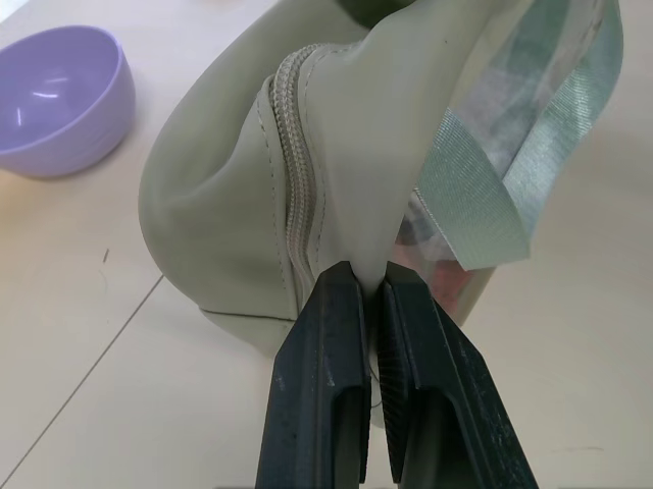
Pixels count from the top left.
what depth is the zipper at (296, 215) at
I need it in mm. approx. 103 millimetres
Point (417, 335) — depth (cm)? approx. 6.7 centimetres
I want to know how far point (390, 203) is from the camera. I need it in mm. approx. 83 millimetres
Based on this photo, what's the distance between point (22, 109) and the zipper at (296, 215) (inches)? approx. 14.3 inches
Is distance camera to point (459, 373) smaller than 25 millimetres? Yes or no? no
